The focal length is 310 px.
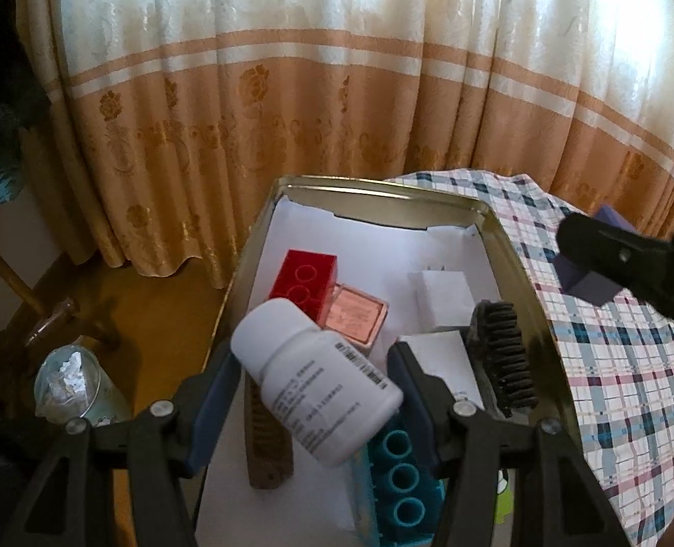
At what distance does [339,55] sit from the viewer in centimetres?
44.2

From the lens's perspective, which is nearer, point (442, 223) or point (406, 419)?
point (406, 419)

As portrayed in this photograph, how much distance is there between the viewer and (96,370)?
0.54m

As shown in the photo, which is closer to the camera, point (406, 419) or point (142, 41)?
point (406, 419)

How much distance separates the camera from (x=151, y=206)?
770mm

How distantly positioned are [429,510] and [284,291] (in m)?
0.14

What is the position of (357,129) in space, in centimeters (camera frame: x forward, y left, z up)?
(60.4, -4.7, 30.1)

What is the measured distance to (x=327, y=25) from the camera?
40.5 centimetres

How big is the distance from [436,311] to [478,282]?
7.3cm

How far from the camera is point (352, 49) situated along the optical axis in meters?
0.46

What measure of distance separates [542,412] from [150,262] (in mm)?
1076

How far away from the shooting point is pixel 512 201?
0.37 m

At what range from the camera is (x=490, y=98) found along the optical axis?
0.46 meters

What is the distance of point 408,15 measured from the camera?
0.39 m

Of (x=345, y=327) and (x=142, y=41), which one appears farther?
(x=142, y=41)

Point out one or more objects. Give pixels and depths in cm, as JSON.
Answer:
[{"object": "barcode-labelled white bottle", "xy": [317, 378], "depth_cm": 8.6}]

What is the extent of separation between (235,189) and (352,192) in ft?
1.61

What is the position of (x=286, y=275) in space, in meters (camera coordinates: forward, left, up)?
(0.182, 0.030, -0.001)
